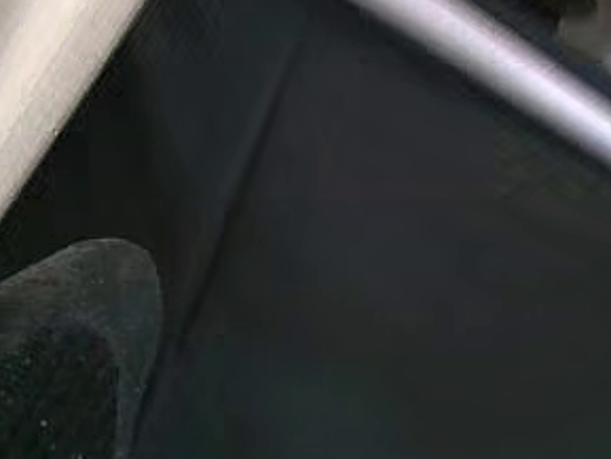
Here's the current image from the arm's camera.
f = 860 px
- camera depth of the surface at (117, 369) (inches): 3.5
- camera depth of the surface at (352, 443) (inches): 10.4
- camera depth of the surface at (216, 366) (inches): 10.2
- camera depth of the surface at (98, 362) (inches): 3.3
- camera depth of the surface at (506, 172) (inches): 17.9
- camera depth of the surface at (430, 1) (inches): 19.7
